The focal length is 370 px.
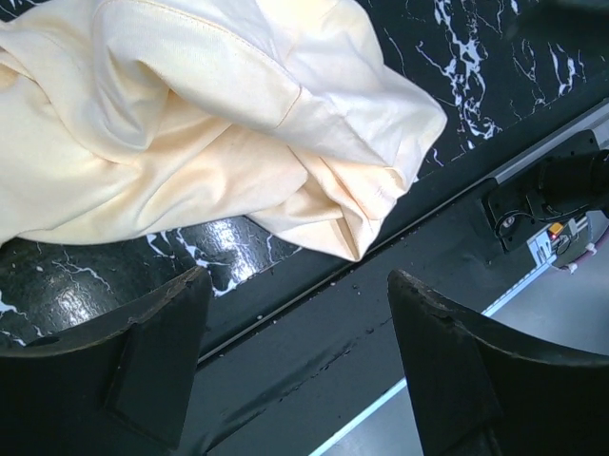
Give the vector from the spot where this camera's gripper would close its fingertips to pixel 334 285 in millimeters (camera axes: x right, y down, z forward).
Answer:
(28, 30, 188)

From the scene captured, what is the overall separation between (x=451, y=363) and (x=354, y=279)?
254mm

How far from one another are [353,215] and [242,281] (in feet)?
0.358

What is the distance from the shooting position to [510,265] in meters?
0.413

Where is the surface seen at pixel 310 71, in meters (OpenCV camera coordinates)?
(0.003, -0.108, 0.249)

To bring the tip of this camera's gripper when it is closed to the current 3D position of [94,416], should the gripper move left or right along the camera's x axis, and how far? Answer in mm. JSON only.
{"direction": "left", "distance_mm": 37}

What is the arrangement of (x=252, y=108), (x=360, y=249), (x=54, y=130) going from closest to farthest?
(x=252, y=108), (x=54, y=130), (x=360, y=249)

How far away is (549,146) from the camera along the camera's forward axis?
438 mm

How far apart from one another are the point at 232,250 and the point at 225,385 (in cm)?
11.0

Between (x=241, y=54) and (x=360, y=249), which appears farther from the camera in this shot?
(x=360, y=249)

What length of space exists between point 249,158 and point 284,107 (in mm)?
93

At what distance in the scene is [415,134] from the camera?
32.7 cm

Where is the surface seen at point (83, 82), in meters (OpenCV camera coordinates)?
(-0.127, -0.086, 0.210)

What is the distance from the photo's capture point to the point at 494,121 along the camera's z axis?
16.30 inches

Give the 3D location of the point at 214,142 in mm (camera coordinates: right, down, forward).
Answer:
(-65, -63, 263)

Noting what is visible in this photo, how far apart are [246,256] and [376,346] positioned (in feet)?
0.492

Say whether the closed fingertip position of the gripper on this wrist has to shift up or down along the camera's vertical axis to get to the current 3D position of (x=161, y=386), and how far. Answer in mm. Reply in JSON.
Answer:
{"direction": "down", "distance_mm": 22}

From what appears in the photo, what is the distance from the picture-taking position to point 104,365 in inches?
2.74

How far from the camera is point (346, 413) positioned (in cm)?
33.6

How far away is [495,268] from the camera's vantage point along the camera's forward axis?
1.329 ft

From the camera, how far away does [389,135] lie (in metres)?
0.280

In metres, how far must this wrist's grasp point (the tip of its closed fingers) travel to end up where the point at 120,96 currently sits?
0.123

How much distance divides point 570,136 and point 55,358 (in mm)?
552

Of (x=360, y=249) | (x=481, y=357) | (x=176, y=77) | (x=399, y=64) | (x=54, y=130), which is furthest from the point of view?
(x=399, y=64)

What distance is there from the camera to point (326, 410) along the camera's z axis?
0.329m

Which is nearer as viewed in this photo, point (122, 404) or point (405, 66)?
point (122, 404)
